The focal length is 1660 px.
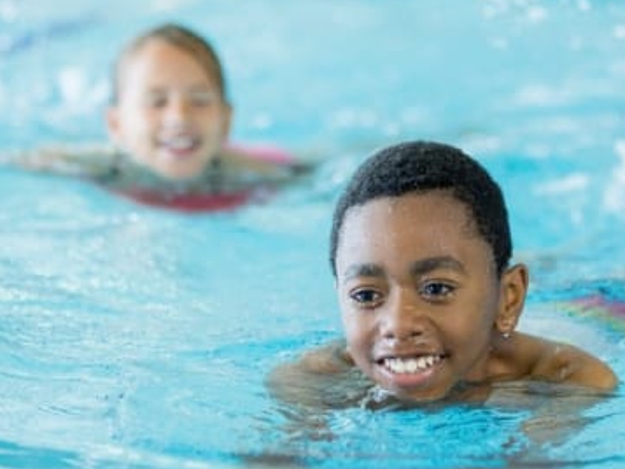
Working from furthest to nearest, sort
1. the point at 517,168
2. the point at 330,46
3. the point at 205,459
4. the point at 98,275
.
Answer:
the point at 330,46 > the point at 517,168 > the point at 98,275 > the point at 205,459

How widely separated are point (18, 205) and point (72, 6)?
3808mm

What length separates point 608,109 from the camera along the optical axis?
6627 mm

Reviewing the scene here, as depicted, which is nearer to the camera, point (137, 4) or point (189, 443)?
point (189, 443)

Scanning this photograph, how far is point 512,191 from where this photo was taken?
562 centimetres

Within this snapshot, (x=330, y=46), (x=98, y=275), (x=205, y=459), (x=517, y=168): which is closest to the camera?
(x=205, y=459)

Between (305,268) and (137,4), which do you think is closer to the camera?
(305,268)

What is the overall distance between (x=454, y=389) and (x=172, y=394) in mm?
628

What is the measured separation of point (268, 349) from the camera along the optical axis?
13.0 ft

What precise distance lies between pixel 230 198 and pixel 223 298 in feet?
3.25

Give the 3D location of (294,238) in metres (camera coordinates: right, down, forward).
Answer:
(-0.05, 0.01, 5.13)

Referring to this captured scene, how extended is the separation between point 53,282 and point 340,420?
1361mm

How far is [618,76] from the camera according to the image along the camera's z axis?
7117 millimetres

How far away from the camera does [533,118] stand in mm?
6553

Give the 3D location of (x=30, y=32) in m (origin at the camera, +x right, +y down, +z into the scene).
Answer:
(-1.39, -1.00, 8.30)

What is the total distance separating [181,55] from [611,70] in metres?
2.58

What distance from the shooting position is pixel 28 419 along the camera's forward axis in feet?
11.6

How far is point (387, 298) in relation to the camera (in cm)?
321

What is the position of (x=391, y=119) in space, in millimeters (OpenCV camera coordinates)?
(318, -464, 6707)

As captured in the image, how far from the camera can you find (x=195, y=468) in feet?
10.7

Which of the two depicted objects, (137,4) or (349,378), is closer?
(349,378)

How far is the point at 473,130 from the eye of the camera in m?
6.31

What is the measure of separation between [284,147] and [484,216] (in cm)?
293
